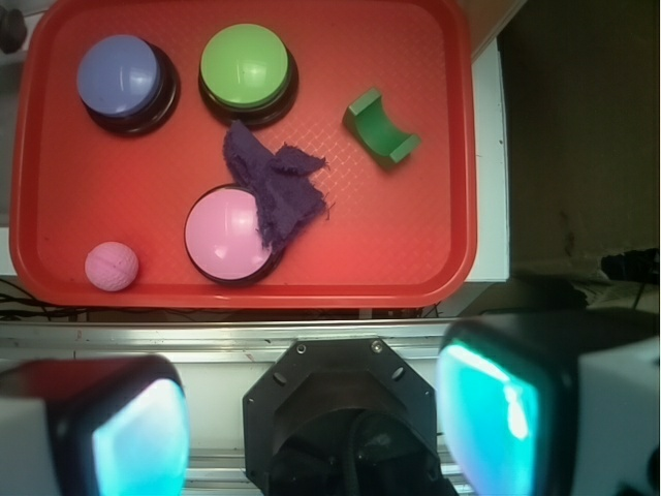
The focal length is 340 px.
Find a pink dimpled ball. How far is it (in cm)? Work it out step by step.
Position in the image: (111, 266)
Endpoints: (85, 267), (138, 267)
Size in the image = 138 - 85 = 53 px
Actual size ≈ 4.1 cm
Distance = focal length · actual size / size in the image = 340 · 4.1 / 53 = 26.3 cm
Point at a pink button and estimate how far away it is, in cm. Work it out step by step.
Position in the image: (227, 237)
Endpoints: (210, 192), (238, 278)
Size in the image = √((238 - 210)² + (278 - 192)²) = 90 px
Actual size ≈ 7.0 cm
Distance = focal length · actual size / size in the image = 340 · 7.0 / 90 = 26.4 cm
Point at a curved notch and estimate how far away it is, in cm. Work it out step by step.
Position in the image: (382, 128)
Endpoints: (355, 100), (405, 157)
Size in the image = √((405 - 355)² + (157 - 100)²) = 76 px
Actual size ≈ 6.0 cm
Distance = focal length · actual size / size in the image = 340 · 6.0 / 76 = 26.8 cm
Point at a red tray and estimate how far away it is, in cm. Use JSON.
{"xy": [40, 155], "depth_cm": 28.8}
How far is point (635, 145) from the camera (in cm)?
23.9
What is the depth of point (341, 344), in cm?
26.4
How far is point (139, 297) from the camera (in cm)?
27.8
